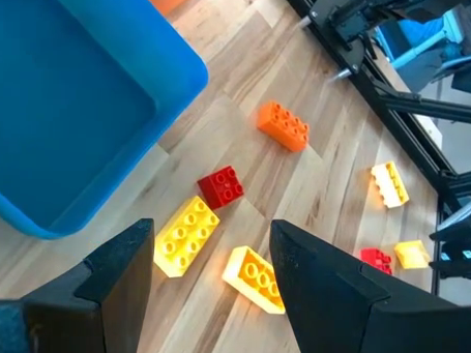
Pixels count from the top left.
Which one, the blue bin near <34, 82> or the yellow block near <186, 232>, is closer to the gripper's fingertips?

The yellow block.

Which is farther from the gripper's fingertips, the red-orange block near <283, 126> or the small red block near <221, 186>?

The red-orange block.

